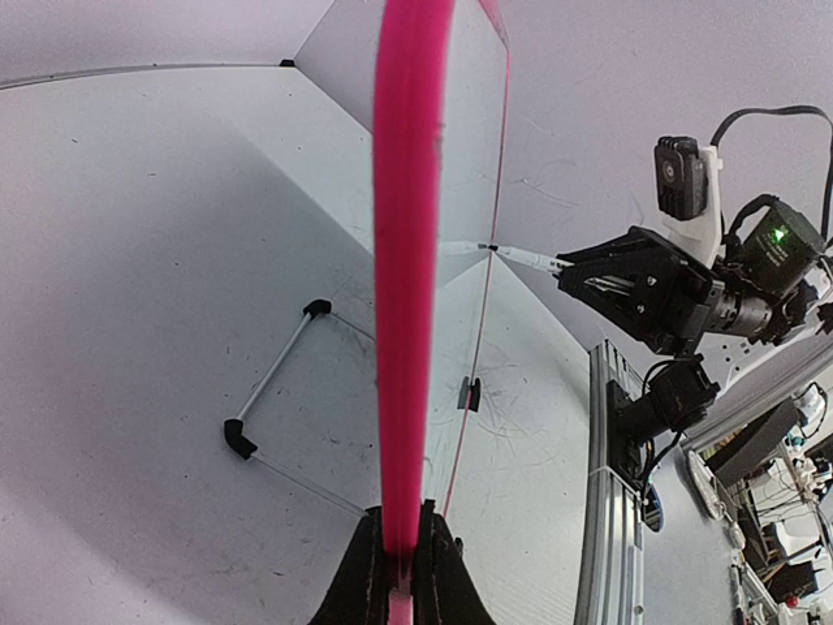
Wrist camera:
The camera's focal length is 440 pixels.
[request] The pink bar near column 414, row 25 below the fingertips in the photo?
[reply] No.
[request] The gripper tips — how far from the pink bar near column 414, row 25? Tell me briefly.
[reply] About 9.7 cm from the pink bar near column 414, row 25.
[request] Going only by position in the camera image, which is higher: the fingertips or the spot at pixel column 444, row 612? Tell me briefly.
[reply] In the camera image, the fingertips appear higher than the spot at pixel column 444, row 612.
